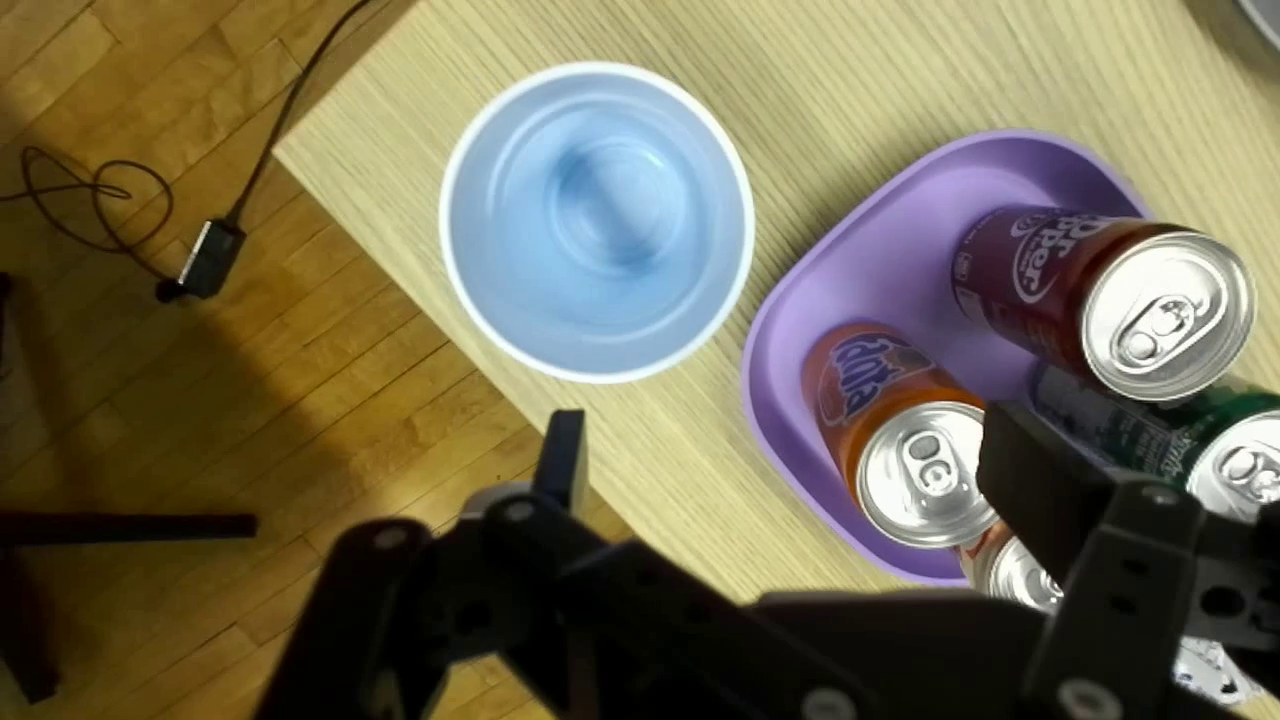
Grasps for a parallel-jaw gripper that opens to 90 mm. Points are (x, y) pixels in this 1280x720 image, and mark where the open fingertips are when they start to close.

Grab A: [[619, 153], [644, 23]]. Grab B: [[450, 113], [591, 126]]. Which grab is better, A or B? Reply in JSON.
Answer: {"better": "A", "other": "slips"}

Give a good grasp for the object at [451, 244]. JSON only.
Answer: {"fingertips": [[412, 145], [574, 179]]}

